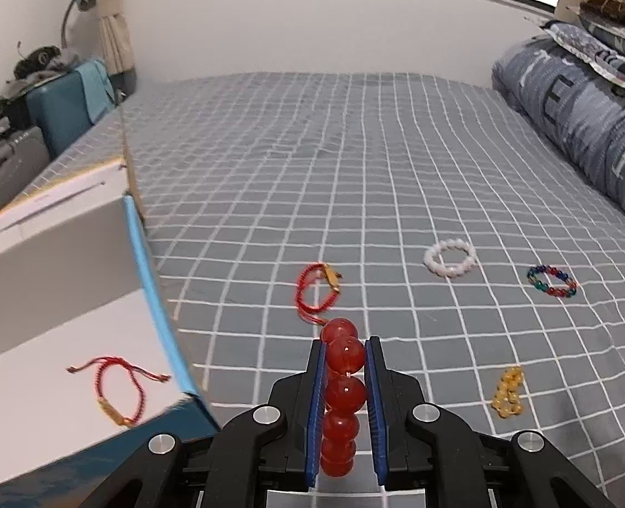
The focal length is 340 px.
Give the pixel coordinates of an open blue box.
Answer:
[43,350]

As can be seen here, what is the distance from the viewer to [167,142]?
0.79 metres

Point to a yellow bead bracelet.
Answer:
[508, 392]

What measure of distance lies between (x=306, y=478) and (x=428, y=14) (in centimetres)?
130.6

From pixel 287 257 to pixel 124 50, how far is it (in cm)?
120.5

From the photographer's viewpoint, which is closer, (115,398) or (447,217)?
(115,398)

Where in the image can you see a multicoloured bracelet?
[552, 282]

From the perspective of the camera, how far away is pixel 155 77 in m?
1.15

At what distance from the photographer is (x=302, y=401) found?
0.08 m

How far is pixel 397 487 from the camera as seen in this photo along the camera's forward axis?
60 millimetres

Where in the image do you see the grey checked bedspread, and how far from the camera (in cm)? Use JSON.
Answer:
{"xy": [347, 173], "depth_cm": 60.8}

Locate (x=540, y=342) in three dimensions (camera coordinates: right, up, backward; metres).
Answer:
(0.238, -0.092, -0.290)

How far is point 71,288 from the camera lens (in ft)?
1.00

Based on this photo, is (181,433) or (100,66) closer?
(181,433)

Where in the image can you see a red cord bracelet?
(117, 383)

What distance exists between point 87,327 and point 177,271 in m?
0.13

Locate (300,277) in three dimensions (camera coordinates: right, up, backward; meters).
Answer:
(-0.014, -0.026, -0.376)

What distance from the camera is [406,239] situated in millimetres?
437

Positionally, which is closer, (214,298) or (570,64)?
(214,298)

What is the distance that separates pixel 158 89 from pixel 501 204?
48.01 inches

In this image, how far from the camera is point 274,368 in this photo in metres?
0.29

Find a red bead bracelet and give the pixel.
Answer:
(344, 388)

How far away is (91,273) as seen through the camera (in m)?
0.31
